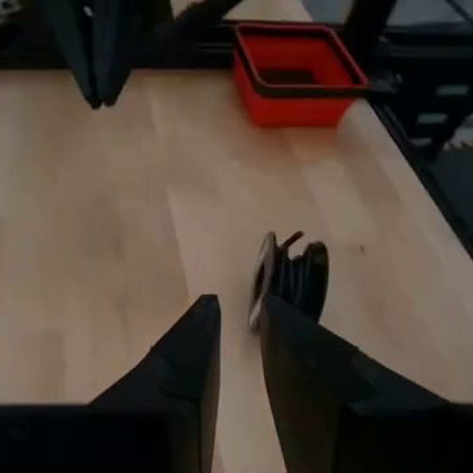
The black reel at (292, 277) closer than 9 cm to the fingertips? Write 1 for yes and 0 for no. 0
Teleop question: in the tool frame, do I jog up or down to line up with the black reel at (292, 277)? down
